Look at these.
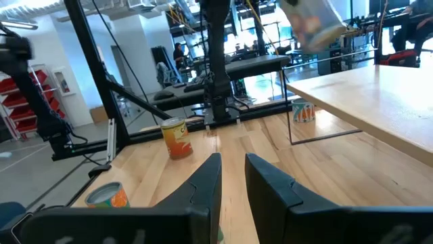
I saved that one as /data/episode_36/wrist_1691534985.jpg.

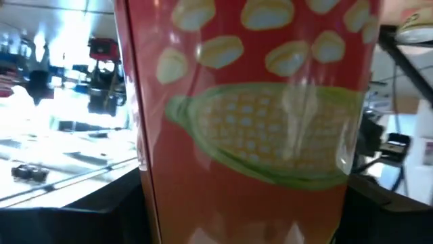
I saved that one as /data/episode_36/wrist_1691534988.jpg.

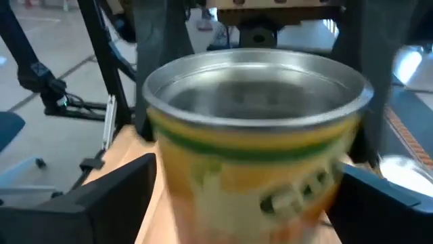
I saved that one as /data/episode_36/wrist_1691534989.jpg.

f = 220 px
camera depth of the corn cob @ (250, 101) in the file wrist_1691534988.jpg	5.7 centimetres
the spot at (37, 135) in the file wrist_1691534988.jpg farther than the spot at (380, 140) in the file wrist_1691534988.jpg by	328.1 centimetres
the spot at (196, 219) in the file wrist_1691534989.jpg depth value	6.9 centimetres
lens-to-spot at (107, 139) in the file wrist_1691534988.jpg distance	412.5 centimetres
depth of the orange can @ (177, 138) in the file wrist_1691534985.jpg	56.9 centimetres
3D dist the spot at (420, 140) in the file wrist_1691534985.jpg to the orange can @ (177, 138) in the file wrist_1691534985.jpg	47.3 centimetres
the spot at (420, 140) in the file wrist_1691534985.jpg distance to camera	17.6 centimetres
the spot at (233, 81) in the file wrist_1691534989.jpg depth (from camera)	9.3 centimetres
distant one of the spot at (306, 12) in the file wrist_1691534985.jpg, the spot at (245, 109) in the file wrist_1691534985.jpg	The spot at (245, 109) in the file wrist_1691534985.jpg
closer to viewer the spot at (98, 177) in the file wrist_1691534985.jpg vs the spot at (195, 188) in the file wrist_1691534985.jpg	The spot at (195, 188) in the file wrist_1691534985.jpg
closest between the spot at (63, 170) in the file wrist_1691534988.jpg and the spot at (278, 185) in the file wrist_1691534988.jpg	The spot at (278, 185) in the file wrist_1691534988.jpg
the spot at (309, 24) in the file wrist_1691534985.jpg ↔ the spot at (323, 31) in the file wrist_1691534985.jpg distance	2.5 centimetres
